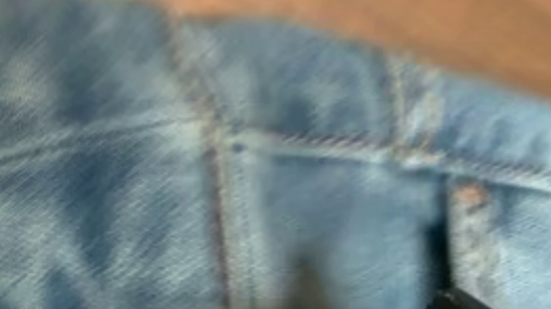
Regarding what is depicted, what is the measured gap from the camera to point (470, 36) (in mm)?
157

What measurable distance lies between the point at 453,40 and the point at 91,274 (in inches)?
3.70

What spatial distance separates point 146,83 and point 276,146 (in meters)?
0.027

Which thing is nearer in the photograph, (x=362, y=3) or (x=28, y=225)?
(x=28, y=225)

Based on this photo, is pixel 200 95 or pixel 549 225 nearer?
pixel 200 95

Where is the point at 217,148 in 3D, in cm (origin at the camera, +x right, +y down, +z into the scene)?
(-1.0, -0.1, 11.7)

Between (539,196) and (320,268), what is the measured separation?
60 millimetres

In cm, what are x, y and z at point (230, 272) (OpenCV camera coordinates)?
(-0.8, 1.9, 11.7)

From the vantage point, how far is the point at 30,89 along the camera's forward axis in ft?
0.329

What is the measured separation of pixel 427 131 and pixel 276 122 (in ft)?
0.116

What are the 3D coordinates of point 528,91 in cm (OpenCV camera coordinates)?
(5.8, -1.5, 16.6)

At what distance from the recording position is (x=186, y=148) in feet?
0.372

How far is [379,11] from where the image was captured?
0.144m

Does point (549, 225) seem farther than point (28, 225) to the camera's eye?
Yes

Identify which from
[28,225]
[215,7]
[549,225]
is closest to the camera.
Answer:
[28,225]

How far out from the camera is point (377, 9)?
0.144 meters

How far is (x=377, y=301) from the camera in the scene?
13.5cm

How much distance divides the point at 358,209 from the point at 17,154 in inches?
2.53

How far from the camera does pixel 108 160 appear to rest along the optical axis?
0.346ft

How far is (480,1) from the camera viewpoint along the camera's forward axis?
0.159 metres

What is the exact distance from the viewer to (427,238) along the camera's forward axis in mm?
142

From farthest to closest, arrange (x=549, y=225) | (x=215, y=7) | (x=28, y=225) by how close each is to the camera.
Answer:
(x=549, y=225) → (x=215, y=7) → (x=28, y=225)
